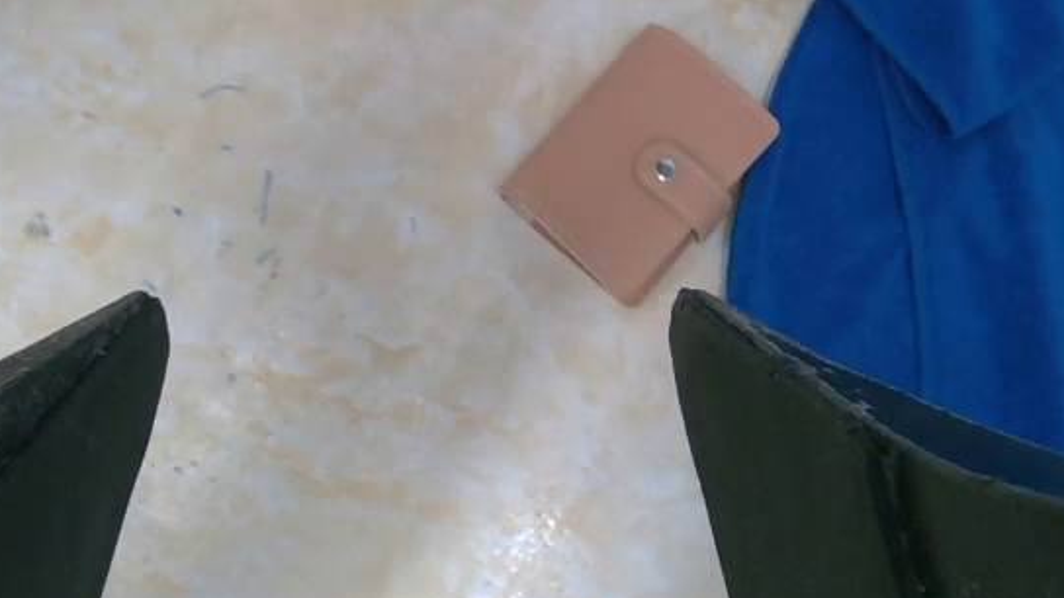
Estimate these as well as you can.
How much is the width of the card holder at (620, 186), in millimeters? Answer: About 106 mm
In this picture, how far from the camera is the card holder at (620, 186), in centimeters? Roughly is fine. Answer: About 35 cm
